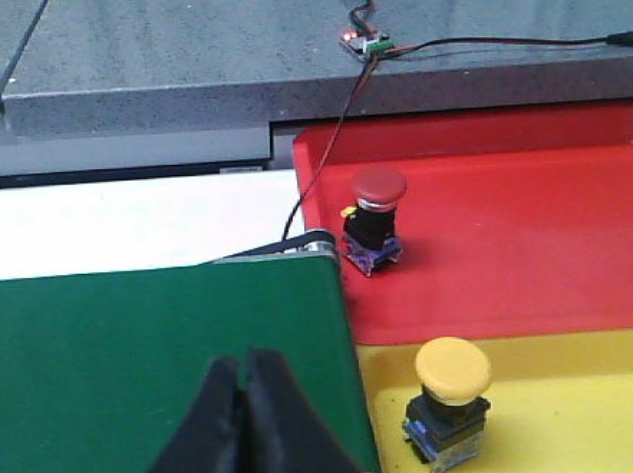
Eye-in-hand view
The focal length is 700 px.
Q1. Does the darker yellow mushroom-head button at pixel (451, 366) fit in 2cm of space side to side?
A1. no

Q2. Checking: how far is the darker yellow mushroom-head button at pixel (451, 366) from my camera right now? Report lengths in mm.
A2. The depth is 361mm.

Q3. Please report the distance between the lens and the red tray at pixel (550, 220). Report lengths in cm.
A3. About 55cm.

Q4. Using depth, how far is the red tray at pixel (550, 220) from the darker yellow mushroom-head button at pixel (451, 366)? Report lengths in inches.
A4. Estimated: 10in.

